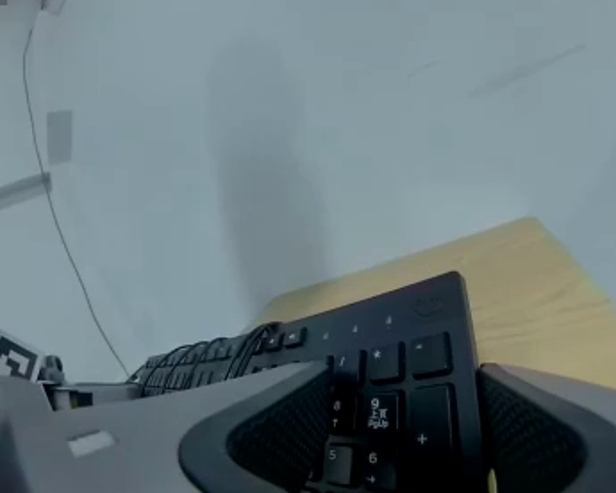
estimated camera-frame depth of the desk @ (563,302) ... 17 cm
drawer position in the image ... not in view
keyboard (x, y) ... (395,320)
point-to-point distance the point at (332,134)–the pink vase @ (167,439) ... not in this picture
